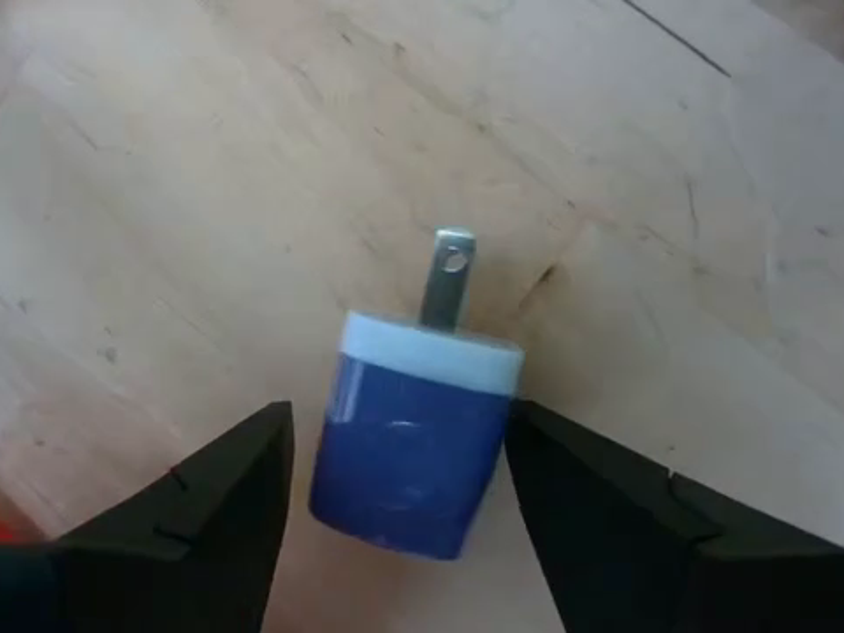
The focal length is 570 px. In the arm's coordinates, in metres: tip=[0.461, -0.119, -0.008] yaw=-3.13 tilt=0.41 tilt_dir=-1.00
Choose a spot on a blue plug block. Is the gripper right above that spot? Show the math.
Blue plug block: pixel (412, 431)
Where the gripper would land: (407, 421)
Offset right in the picture ≈ 0.004 m
Offset up in the picture ≈ 0.002 m
Picture right, in the arm's axes = (cos(yaw), sin(yaw)) = (cos(-3.13), sin(-3.13)) = (-1.000, -0.012)
Picture up, in the arm's axes = (-sin(yaw), cos(yaw)) = (0.012, -1.000)
Move = offset right · picture right + offset up · picture up = 0.004 · (-1.000, -0.012) + 0.002 · (0.012, -1.000) = (-0.004, -0.002) m
Goal = tip + move = (0.461, -0.119) + (-0.004, -0.002) = (0.457, -0.121) m
Length of the move = √((-0.004)² + (-0.002)²) = 0.004 m
Lined up (within 0.02 m)? 0.004 < 0.02, so yes
